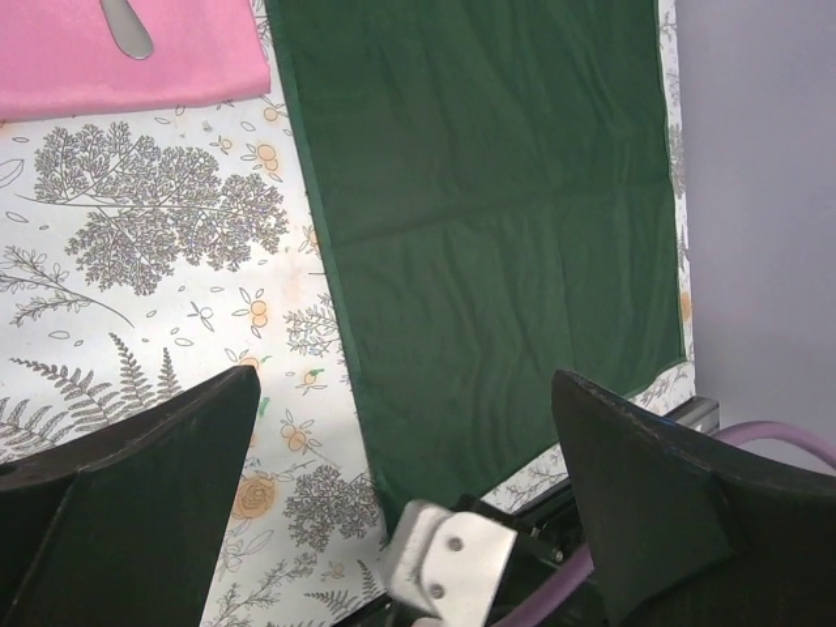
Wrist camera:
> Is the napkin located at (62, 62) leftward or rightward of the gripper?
left
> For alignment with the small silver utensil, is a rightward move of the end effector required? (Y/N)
N
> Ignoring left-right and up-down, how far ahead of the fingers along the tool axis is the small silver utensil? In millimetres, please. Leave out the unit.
200
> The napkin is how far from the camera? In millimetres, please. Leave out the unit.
248
